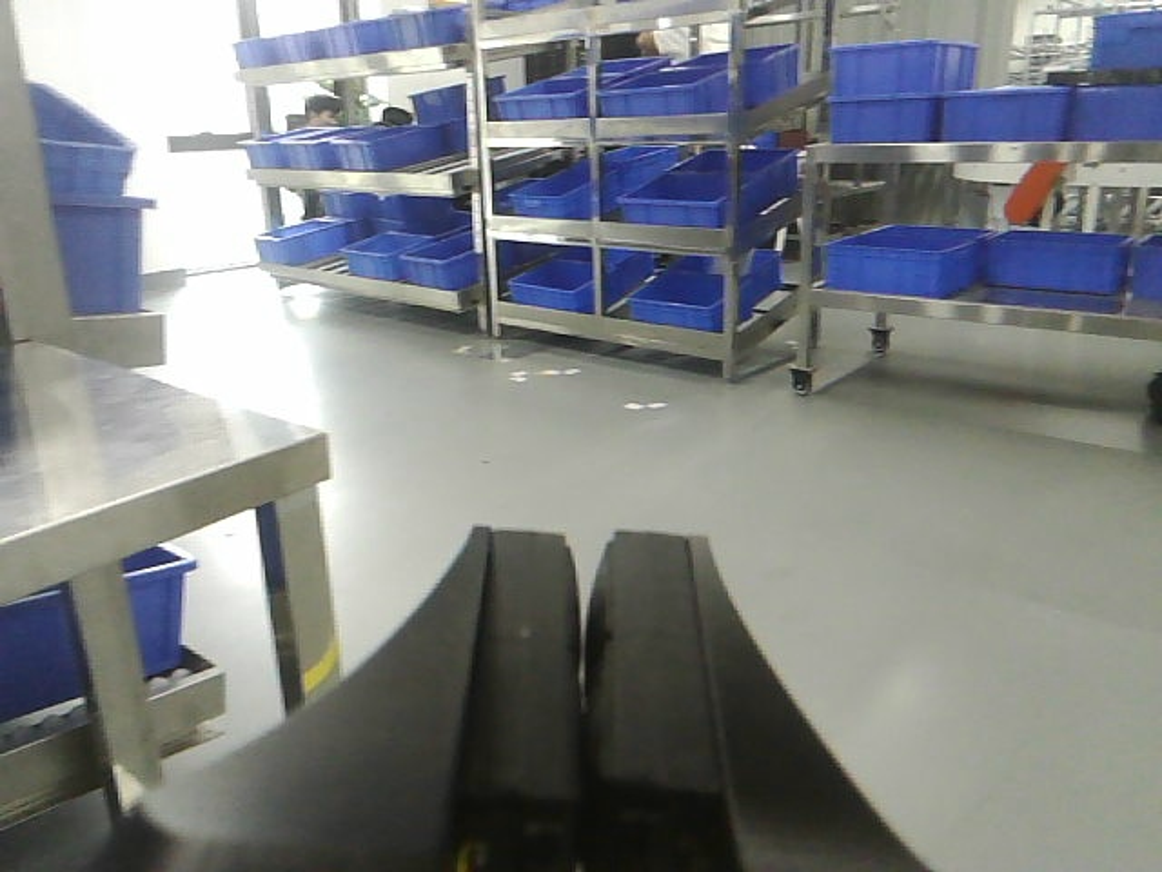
Q: Any idea how wide the small blue bin @ <1003, 113> is (centimeters)?
A: Roughly 16 cm.
Q: How much distance separates the camera from the smaller blue crate @ <1023, 258> (centimeters)?
A: I'd estimate 289 cm.
